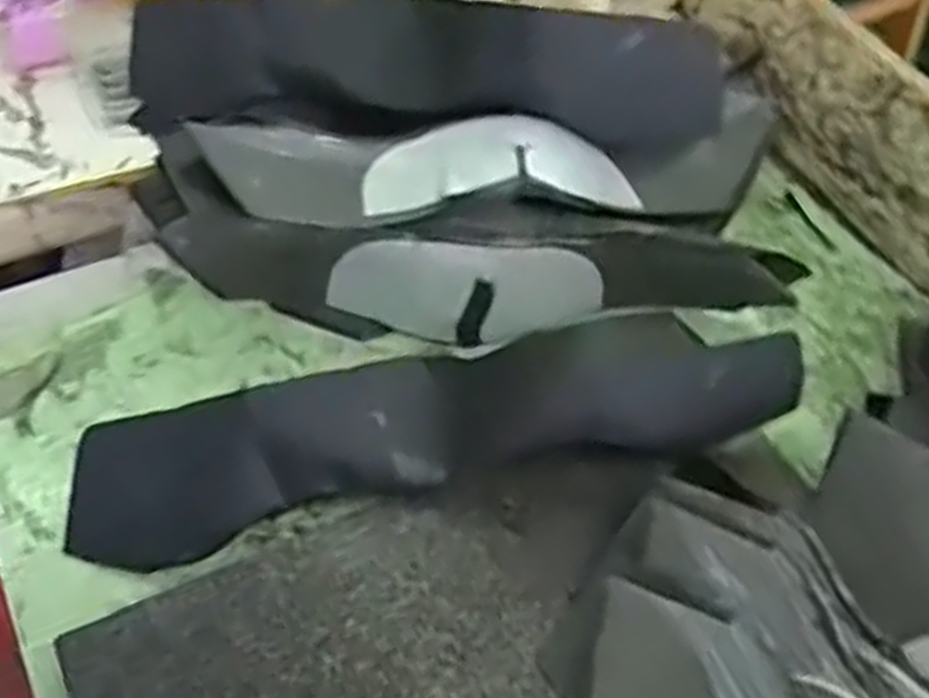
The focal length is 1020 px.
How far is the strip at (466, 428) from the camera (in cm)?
45.4
